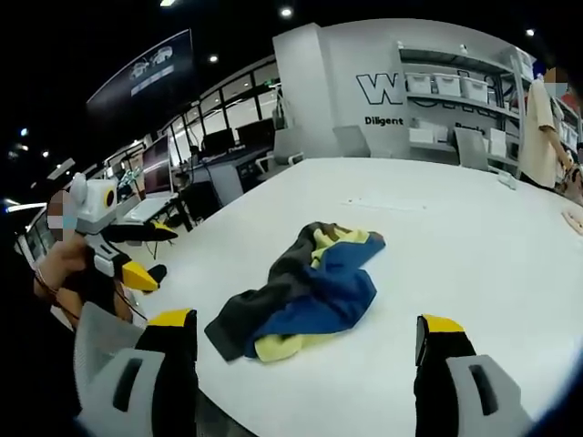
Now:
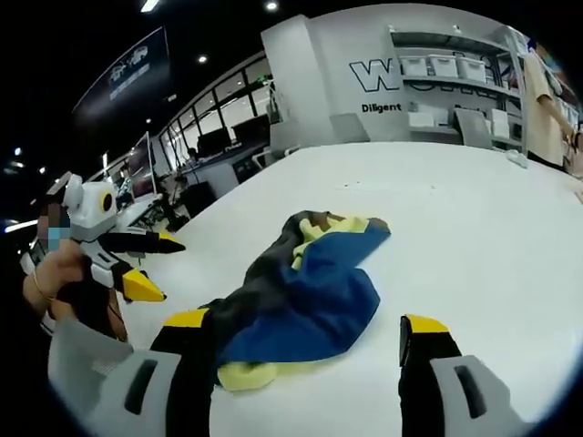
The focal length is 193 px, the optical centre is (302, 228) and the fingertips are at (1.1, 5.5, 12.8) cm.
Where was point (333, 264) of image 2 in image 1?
[343, 265]
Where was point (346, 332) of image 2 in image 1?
[353, 314]
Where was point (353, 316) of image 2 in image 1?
[359, 302]
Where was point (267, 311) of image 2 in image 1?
[295, 298]
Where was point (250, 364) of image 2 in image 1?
[282, 337]
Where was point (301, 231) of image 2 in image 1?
[315, 239]
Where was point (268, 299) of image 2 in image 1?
[294, 290]
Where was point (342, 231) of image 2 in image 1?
[349, 241]
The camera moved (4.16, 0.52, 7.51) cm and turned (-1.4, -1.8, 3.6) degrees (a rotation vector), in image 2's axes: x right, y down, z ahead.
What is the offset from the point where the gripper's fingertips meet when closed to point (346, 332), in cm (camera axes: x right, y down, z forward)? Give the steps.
Match in image 1: (353, 314)
Lens distortion: too large to triangulate
Estimated depth ~ 16.9 cm
Right of the camera ~ 4.4 cm
Down from the camera ~ 10.5 cm
From the fingertips = (right, down, depth) - fingertips = (4.4, 10.5, 16.9) - (1.1, 5.5, 12.8) = (3.3, 5.0, 4.1) cm
Between the fingers? no
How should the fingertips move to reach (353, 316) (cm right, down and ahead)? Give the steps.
Match in image 1: (359, 302)
Lens distortion: small
Without the rotation = (359, 302) rotated by (1.4, 1.8, -3.6) degrees = (370, 293)
Shift in y = 293 - 316 = -23 px
Pixels from centre = 293 - 228 = 65 px
Depth = (focal length * move down - pixels from centre * move ahead) / shift = (193 * 0.52 - 65 * 7.51) / (-23) = (100.36 - 488.15) / (-23) = -387.79 / (-23) = 16.9 cm
Right of the camera ~ 5.0 cm
Down from the camera ~ 8.6 cm
From the fingertips = (right, down, depth) - fingertips = (5.0, 8.6, 16.9) - (1.1, 5.5, 12.8) = (3.9, 3.1, 4.1) cm
Between the fingers? no
